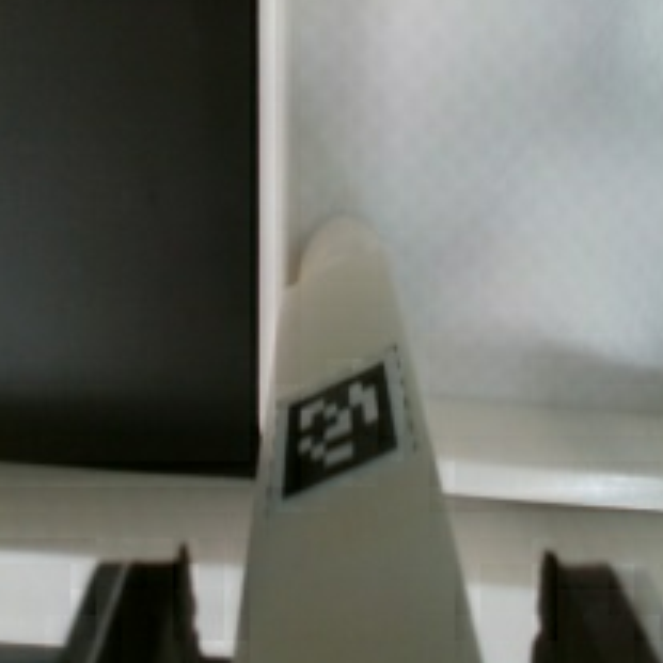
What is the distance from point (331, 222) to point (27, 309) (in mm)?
106

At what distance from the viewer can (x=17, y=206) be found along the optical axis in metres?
0.167

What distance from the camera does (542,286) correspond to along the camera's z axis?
0.561ft

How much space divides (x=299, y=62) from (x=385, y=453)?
9.5cm

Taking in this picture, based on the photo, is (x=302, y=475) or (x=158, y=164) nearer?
(x=302, y=475)

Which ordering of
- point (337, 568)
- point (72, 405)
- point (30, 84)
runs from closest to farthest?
point (337, 568) → point (30, 84) → point (72, 405)

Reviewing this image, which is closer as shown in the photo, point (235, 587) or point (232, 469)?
point (235, 587)

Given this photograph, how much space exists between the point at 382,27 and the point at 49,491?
14.5 centimetres

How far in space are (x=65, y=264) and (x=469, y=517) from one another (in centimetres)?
15.2

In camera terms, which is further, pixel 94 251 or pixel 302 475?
pixel 94 251

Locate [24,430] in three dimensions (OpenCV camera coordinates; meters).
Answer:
(-0.111, 0.020, 0.184)

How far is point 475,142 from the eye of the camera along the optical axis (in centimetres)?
16.1

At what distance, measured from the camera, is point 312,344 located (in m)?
0.113

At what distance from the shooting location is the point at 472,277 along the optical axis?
170mm

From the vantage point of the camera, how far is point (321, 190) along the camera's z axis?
16.4cm

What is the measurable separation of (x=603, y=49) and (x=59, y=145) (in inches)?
6.76

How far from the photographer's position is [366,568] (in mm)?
70

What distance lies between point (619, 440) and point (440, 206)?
76 millimetres

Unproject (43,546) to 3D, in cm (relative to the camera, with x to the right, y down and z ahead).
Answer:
(-9.5, 4.0, 16.7)

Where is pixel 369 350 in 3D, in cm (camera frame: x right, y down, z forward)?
(0.8, 0.2, 10.5)

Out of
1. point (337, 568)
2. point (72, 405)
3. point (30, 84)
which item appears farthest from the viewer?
point (72, 405)

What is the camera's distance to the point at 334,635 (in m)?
0.064

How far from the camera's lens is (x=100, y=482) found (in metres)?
0.184
